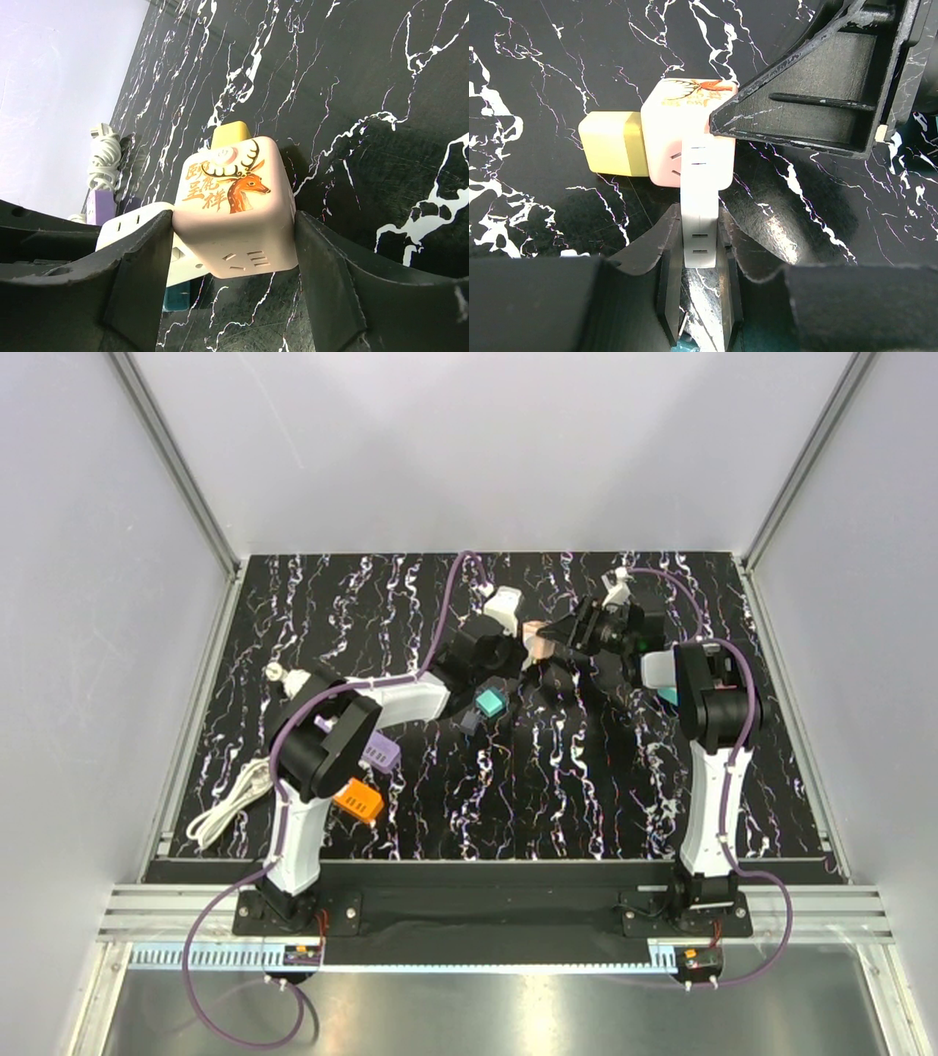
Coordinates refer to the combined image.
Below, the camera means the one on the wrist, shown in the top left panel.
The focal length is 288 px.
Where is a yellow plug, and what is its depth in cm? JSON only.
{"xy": [231, 136], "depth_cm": 18.6}
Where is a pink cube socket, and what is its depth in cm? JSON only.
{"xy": [234, 212], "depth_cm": 12.9}
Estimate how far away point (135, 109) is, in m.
0.554
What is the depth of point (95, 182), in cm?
52.8
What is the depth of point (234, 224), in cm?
12.9
